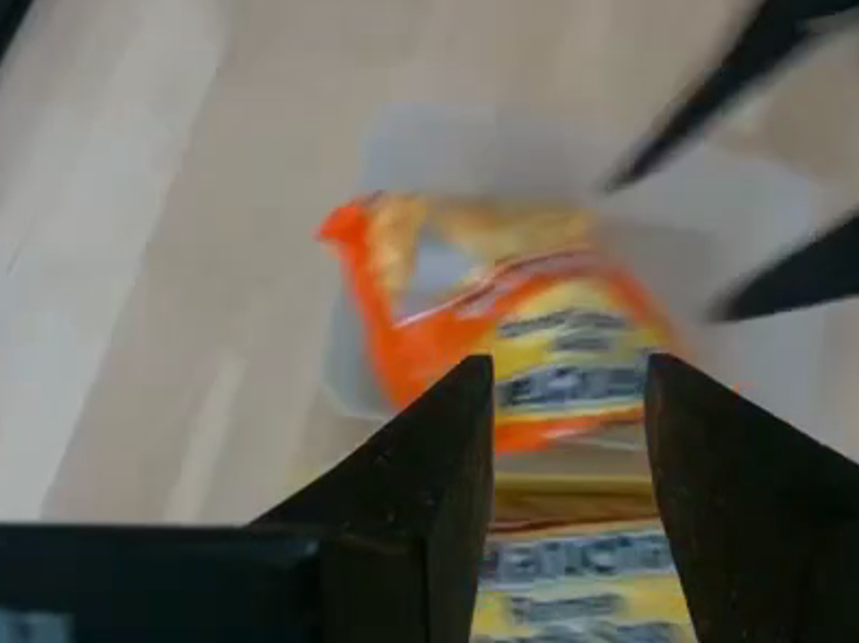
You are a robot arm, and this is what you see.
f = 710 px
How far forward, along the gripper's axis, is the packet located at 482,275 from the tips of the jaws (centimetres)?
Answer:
16.0 cm
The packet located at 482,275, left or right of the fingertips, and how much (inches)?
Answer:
left: 0.7 in
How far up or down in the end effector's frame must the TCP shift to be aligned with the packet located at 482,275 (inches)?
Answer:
down: 1.8 in
